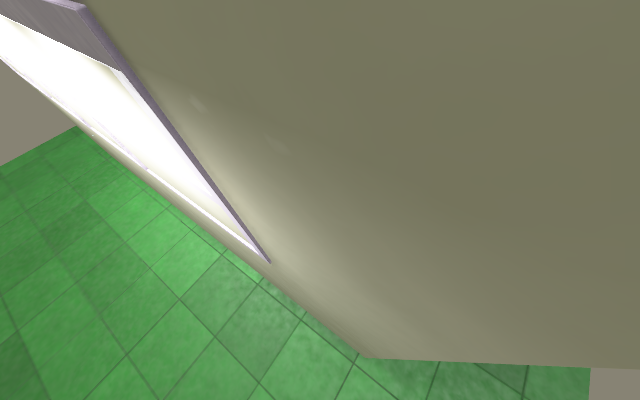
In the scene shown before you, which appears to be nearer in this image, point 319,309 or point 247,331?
point 319,309

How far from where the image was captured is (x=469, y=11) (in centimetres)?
6.4

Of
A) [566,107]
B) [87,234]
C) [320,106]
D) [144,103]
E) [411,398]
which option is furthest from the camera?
[87,234]

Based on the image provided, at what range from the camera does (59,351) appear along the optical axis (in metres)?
1.687

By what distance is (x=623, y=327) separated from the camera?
0.362 feet

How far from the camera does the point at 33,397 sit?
1.541 meters

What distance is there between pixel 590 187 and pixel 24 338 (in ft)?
10.164

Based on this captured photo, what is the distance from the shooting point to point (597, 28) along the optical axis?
54mm

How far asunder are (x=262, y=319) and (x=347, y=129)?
74.37 inches

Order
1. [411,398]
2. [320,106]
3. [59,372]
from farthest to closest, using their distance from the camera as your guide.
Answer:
[59,372]
[411,398]
[320,106]

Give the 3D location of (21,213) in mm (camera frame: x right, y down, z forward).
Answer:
(-3254, 147, 2482)

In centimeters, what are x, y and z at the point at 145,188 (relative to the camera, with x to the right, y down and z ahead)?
(-195.6, -12.9, 255.2)

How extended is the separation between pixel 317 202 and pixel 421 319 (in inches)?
7.96

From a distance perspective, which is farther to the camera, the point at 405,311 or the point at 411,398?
the point at 411,398

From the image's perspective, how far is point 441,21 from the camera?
0.070 m

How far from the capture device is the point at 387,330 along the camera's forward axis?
0.448 meters

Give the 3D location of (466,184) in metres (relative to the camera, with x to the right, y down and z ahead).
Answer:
(0.068, -0.007, 0.105)

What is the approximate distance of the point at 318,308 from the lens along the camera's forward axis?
98.1 cm

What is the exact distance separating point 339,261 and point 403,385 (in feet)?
5.367

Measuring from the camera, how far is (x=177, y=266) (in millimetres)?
1996

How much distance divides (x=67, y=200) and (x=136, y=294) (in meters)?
1.648

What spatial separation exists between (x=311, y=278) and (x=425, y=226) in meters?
0.439

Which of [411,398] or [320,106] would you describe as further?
[411,398]
